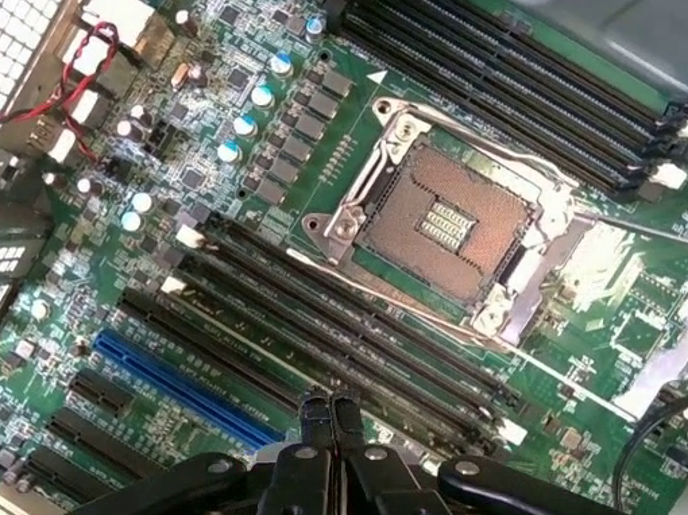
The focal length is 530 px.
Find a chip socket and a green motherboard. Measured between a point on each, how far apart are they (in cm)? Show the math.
Chip socket: pixel (444, 223), depth ≈ 21.8 cm
Green motherboard: pixel (615, 304), depth ≈ 21.6 cm
Gap across the image ≈ 7.7 cm
Depth gap = 21.8 - 21.6 = 0.2 cm
Distance = sqrt(gap across the image^2 + depth gap^2) = sqrt(7.7^2 + 0.2^2) = 7.7 cm
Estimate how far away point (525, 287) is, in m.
0.210
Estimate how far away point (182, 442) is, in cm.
23.0
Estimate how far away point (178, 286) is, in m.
0.204
